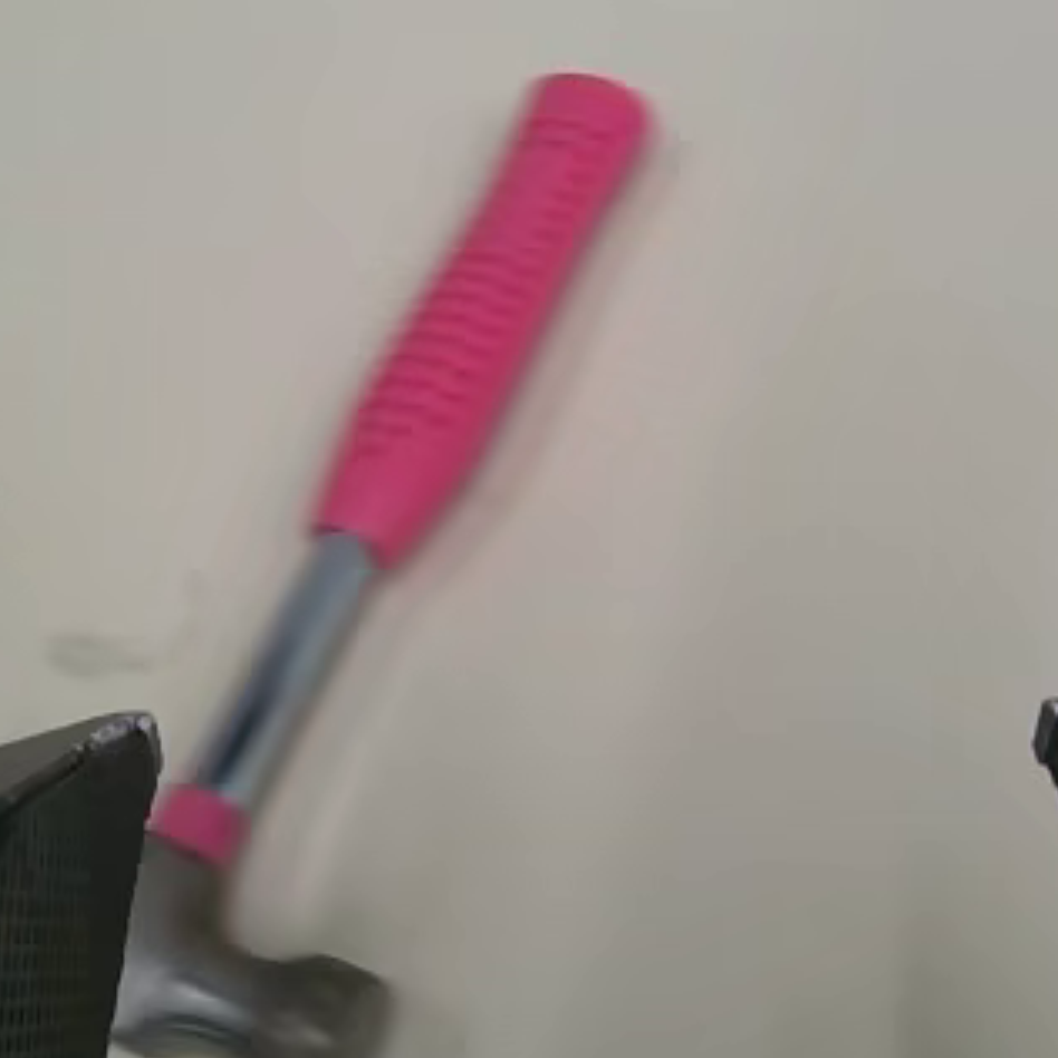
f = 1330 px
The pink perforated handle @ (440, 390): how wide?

0.019 m

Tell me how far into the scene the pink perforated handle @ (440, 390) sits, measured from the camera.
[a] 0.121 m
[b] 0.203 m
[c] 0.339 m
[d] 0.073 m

b

